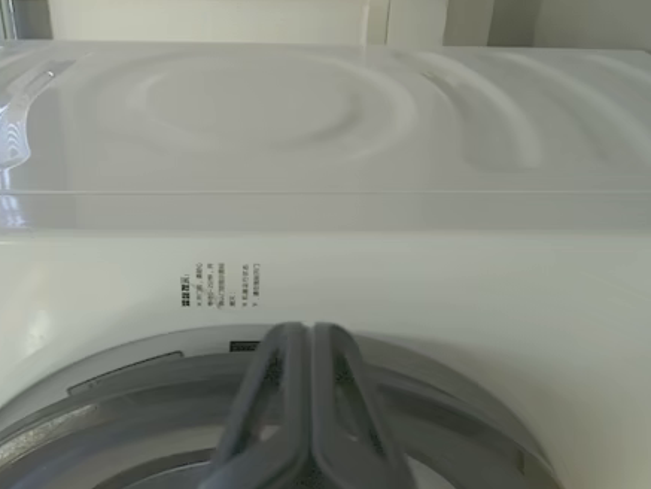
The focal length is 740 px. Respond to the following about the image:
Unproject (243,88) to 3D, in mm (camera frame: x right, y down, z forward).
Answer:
(-67, -130, 604)

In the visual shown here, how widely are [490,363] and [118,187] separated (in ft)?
0.842

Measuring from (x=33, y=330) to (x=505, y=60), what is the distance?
0.504 m

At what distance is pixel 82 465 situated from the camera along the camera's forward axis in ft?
1.444

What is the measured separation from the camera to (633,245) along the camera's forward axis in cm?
42.8

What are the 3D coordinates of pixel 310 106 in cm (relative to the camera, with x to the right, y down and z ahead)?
(-1.0, -10.8, 57.1)

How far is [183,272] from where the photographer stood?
16.11 inches

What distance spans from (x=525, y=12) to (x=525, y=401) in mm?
785

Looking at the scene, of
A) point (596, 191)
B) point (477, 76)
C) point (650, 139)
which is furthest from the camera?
point (477, 76)

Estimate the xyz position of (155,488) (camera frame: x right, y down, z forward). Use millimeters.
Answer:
(-110, 161, 476)

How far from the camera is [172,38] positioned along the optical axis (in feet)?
4.027

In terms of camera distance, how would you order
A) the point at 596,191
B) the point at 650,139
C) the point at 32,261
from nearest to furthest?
the point at 32,261 → the point at 596,191 → the point at 650,139

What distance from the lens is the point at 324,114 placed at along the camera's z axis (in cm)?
56.1

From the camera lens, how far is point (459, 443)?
0.427 metres

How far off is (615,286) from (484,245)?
3.51 inches

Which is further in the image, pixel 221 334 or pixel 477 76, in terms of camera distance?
pixel 477 76

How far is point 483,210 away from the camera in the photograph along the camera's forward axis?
16.98 inches

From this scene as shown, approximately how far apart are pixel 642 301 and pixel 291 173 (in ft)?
0.750

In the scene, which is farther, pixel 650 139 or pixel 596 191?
pixel 650 139

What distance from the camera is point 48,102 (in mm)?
565

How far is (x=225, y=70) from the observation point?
0.647m

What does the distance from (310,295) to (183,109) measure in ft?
0.703

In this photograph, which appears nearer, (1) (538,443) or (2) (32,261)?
(2) (32,261)
